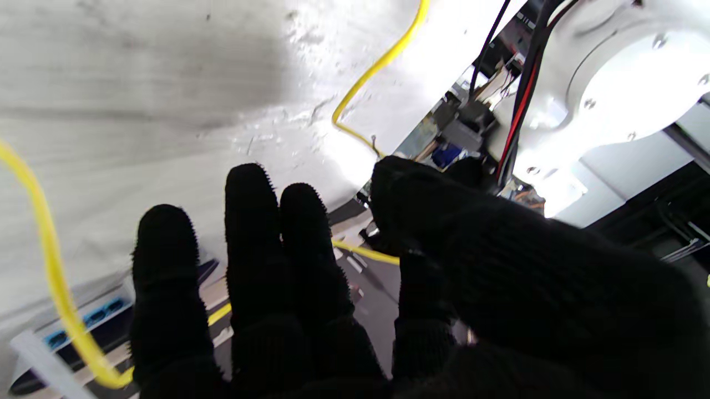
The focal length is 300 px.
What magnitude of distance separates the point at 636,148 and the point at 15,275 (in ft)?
15.22

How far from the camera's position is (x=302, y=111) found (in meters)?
0.29

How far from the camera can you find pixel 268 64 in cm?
20.8

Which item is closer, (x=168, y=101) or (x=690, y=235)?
(x=168, y=101)

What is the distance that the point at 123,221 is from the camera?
0.727 feet

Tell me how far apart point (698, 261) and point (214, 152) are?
4782 mm

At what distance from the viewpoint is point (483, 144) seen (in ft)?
0.87

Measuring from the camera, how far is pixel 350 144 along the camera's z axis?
500mm

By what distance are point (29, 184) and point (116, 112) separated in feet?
0.18

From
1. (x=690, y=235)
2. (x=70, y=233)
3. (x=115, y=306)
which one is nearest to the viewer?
(x=70, y=233)

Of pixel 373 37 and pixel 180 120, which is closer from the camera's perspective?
pixel 180 120

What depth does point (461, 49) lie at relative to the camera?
1.805 feet

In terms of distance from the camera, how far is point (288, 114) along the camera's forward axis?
0.28 m

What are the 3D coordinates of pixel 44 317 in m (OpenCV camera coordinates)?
(-0.246, 0.094, 0.238)

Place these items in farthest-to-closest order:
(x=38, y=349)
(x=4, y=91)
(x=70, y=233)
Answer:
1. (x=38, y=349)
2. (x=70, y=233)
3. (x=4, y=91)

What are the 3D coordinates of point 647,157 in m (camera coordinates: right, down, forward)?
(3.269, -0.475, 3.290)

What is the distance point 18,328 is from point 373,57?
0.38 meters

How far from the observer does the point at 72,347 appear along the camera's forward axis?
0.872ft

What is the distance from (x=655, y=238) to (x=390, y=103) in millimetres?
4489

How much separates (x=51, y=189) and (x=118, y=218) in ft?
0.20

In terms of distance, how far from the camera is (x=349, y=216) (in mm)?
1054

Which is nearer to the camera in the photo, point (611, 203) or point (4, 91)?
point (4, 91)

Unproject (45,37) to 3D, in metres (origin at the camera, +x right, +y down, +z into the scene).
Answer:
(-0.111, -0.059, 0.108)
